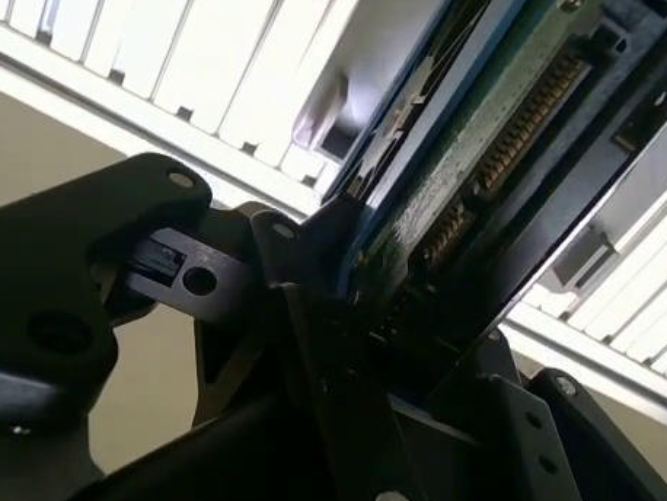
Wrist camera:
| closer: the spot at 149,86 or the spot at 443,436 | spot at 443,436 |
| farther item, the spot at 214,411 vs the spot at 404,40 | spot at 404,40 |
| 3D dist the spot at 21,485 to the spot at 380,407 (inches) | 1.8 |
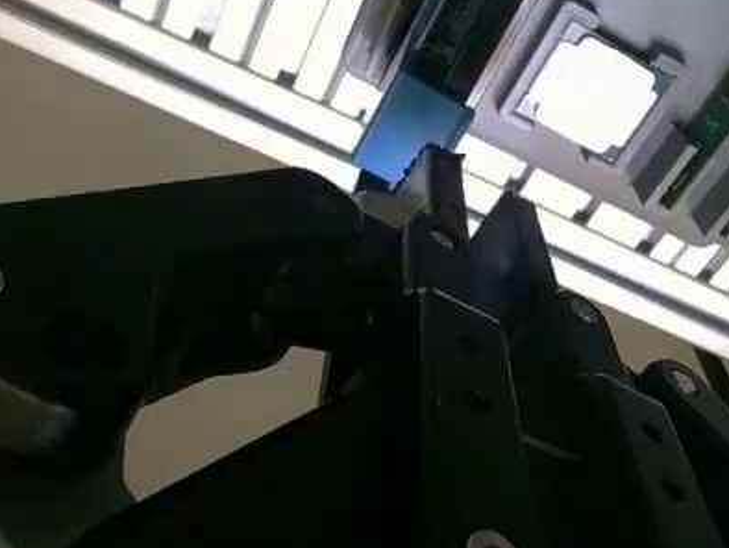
| closer: the spot at 169,376 or the spot at 398,34 | spot at 169,376 |
| farther item, the spot at 348,143 vs the spot at 726,43 | spot at 348,143 |
| 3D dist the spot at 23,234 to the spot at 348,143 (inches) | 10.8 |
